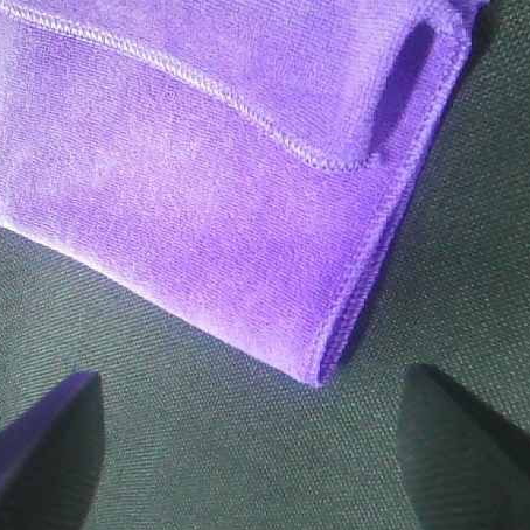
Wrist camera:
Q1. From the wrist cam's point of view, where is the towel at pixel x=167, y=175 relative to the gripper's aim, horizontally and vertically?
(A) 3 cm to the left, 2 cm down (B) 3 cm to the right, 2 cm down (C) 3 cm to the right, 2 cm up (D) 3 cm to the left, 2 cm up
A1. D

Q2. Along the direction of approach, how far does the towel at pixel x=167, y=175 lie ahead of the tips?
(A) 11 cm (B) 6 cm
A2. A

